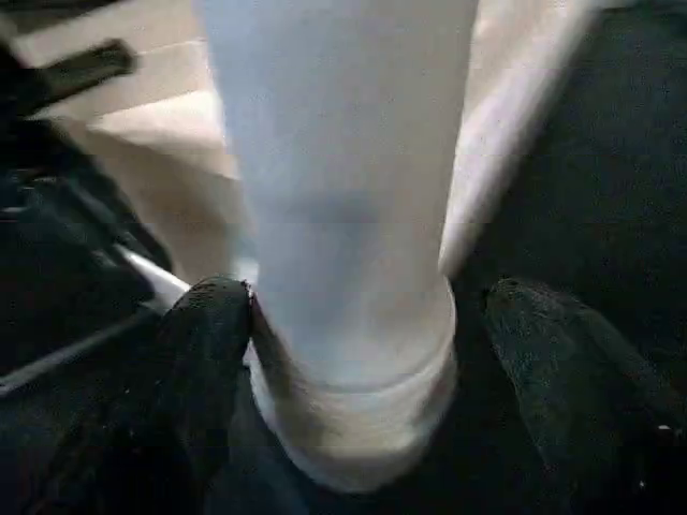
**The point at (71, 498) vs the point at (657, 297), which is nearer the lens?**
The point at (71, 498)

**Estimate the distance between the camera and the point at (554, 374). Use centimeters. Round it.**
7 centimeters

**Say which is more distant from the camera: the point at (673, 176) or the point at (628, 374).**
The point at (673, 176)

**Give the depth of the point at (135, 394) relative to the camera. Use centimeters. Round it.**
6 centimeters

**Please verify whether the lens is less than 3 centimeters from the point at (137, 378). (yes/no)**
No

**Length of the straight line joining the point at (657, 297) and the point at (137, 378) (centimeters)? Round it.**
17 centimeters

